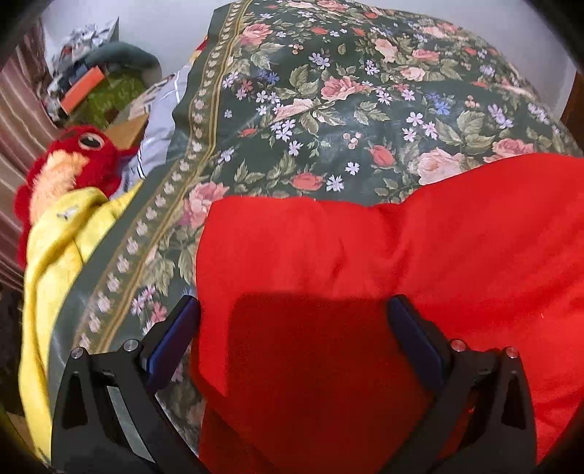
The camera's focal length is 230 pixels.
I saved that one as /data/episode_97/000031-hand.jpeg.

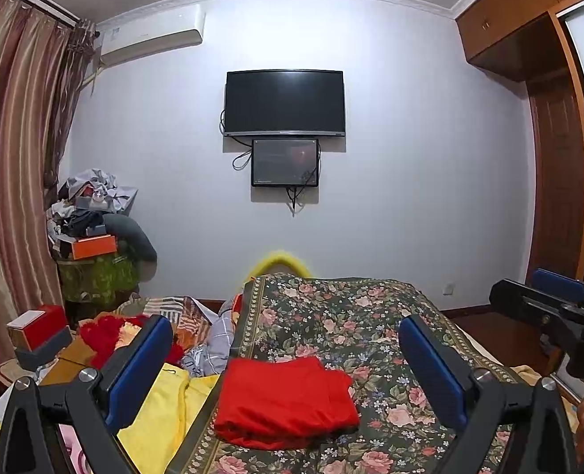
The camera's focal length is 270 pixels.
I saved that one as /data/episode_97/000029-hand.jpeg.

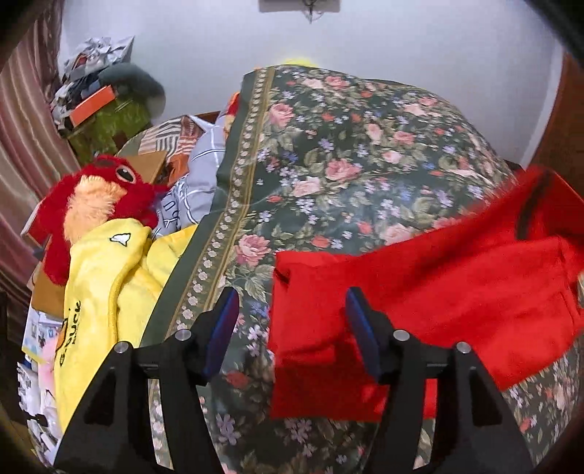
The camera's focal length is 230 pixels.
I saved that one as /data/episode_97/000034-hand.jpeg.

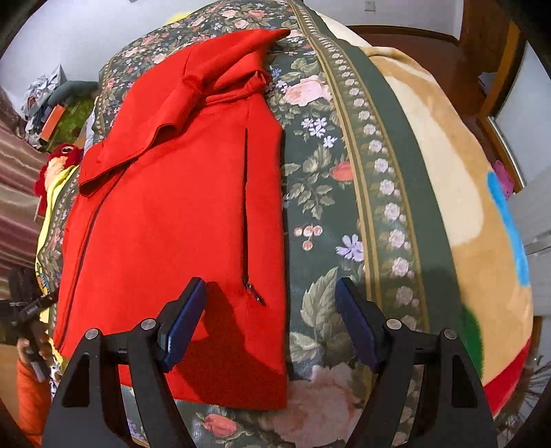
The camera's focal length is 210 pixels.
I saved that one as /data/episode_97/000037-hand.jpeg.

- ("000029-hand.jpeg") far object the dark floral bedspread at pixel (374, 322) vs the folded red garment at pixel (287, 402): the dark floral bedspread
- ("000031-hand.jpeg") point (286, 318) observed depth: 0.096 m
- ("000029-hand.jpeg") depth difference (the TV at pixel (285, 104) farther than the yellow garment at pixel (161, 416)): 1.135 m
